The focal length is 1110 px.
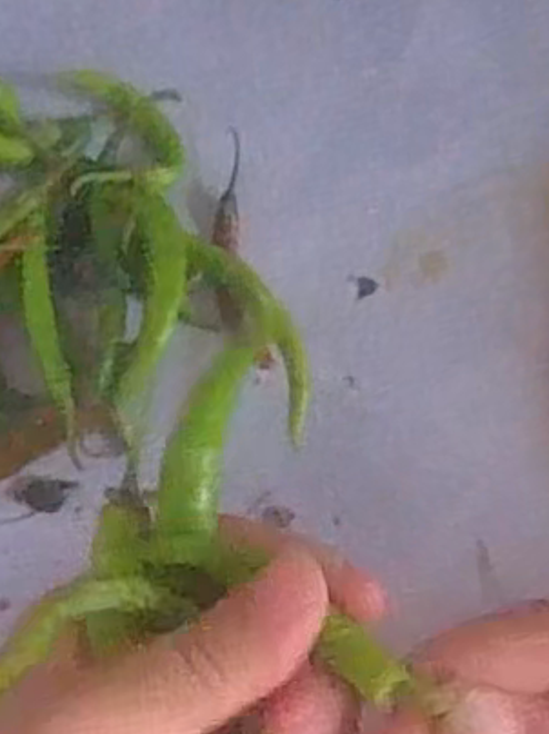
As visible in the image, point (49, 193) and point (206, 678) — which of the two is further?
point (49, 193)

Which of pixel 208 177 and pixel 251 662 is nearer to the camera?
pixel 251 662

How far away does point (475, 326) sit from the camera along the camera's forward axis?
1.641 ft

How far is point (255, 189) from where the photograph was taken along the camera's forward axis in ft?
1.638

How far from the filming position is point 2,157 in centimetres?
49.0

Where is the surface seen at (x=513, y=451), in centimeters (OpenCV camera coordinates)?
(10.4, 3.8, 49.5)

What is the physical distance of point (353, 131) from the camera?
0.505m

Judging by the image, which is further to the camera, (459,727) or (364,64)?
(364,64)

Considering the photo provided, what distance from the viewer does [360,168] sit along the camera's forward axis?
50.5 cm

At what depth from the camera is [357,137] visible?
505 millimetres

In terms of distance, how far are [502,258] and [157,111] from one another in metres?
0.165

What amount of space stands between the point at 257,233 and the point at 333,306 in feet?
0.152

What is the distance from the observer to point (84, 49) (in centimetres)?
51.6

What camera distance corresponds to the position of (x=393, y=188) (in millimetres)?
504

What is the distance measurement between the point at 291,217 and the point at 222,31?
8.6 centimetres

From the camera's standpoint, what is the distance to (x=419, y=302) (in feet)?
1.643

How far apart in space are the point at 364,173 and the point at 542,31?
0.095m

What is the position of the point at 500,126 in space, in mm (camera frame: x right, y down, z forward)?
(97, -103, 506)

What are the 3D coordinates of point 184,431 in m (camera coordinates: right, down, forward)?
(-0.017, 0.013, 0.214)

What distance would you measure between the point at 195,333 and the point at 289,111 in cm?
10.6

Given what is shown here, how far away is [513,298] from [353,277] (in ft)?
0.231
